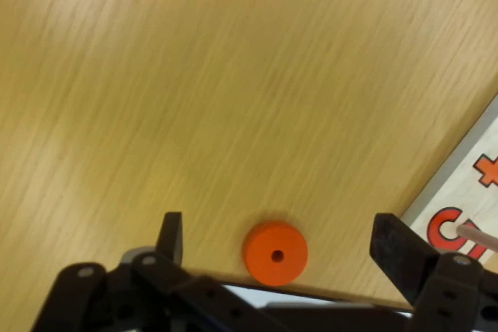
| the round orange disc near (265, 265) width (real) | 3.7 centimeters |
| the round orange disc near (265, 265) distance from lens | 20.0 centimeters |
